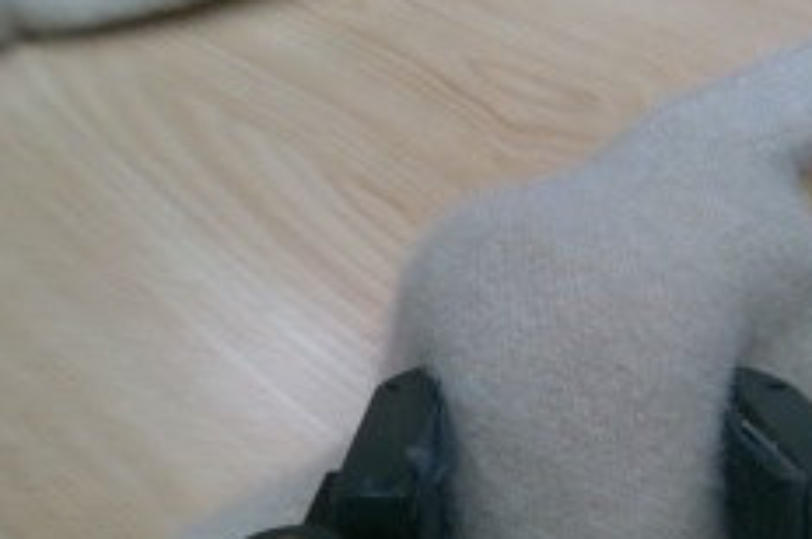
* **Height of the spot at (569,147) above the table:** 0.0 cm
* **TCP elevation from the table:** 3.1 cm
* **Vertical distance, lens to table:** 13.4 cm
